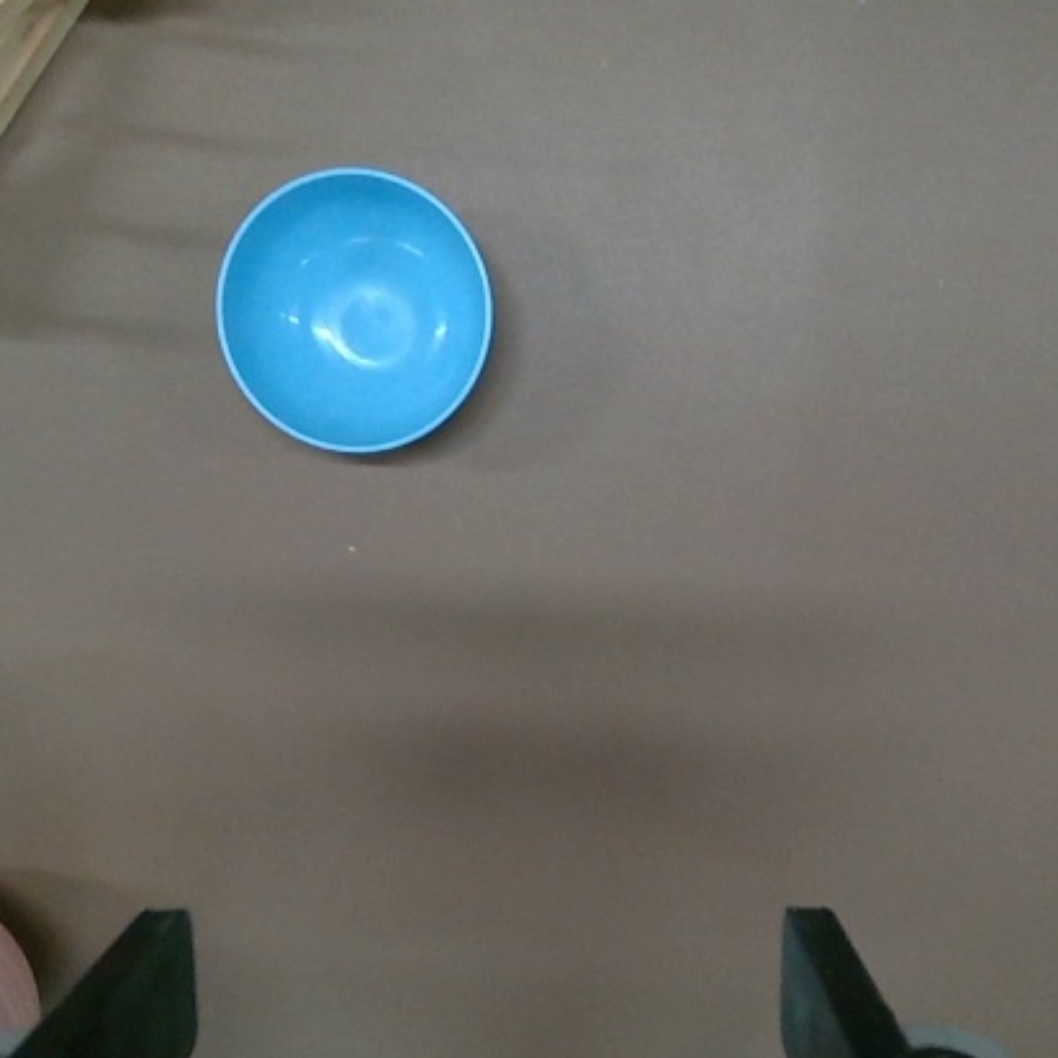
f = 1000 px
Where in the image can you see a blue bowl?
(355,312)
